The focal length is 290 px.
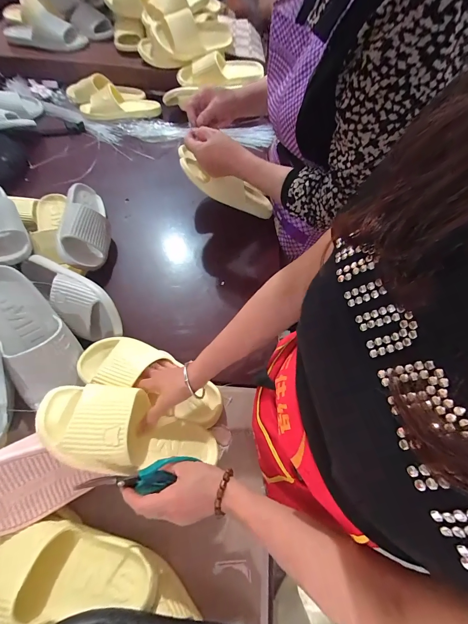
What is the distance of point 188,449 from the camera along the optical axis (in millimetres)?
434

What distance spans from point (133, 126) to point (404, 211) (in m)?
0.961

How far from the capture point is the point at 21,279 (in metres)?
0.501

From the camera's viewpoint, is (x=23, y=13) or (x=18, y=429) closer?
(x=18, y=429)

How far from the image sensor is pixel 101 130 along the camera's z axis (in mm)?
897

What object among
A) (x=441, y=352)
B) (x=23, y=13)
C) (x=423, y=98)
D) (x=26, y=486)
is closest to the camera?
(x=441, y=352)

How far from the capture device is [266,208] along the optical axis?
696mm

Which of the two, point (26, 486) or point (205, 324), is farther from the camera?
point (205, 324)

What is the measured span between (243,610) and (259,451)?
0.216 m

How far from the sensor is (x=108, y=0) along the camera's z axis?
3.370 feet

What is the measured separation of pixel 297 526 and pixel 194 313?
16.17 inches

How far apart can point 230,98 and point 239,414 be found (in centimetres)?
61.2

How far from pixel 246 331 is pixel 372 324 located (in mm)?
222

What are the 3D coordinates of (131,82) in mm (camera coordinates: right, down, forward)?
(-372, -834, 1050)

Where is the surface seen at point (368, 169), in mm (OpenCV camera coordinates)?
(185, -195, 396)

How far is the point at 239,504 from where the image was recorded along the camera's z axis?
0.336 meters

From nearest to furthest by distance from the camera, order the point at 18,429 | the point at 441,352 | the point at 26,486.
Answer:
the point at 441,352 < the point at 26,486 < the point at 18,429

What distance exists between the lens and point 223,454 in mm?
485

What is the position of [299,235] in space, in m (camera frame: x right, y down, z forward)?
(0.146, -0.168, 0.639)

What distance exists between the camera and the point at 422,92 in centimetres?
32.7

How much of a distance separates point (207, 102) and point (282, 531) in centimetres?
70.0

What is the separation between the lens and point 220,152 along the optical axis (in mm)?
515
